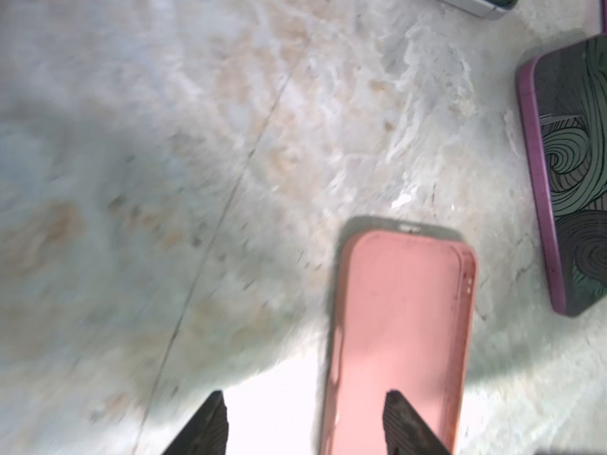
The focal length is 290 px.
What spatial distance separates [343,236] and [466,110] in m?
0.092

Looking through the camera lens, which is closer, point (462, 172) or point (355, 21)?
point (355, 21)

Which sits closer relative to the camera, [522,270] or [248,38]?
[248,38]

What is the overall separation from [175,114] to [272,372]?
10.3 centimetres

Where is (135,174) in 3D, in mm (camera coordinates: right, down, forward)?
(-59, -17, 102)

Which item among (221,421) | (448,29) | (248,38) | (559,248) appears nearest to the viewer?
(221,421)

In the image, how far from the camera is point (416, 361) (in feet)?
0.475

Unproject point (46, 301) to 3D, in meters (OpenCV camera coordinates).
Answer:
(-0.086, 0.023, 0.095)

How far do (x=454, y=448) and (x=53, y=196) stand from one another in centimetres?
21.3

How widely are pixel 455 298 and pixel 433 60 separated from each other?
0.369ft

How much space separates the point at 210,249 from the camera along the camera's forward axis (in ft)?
0.365

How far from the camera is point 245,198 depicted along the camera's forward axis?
0.115 metres

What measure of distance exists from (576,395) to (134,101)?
0.301 metres

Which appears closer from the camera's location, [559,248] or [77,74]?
[77,74]

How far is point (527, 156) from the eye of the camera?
0.549 feet

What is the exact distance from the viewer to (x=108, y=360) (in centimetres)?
10.1

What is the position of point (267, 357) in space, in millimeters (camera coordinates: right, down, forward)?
(-15, 52, 120)

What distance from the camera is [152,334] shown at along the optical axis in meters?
0.105

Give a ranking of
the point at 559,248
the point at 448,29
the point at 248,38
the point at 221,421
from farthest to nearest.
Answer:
1. the point at 559,248
2. the point at 448,29
3. the point at 248,38
4. the point at 221,421

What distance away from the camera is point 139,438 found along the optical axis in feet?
0.343

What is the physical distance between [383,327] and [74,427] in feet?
0.419

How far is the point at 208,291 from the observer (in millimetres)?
111

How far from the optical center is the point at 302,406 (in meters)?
0.125
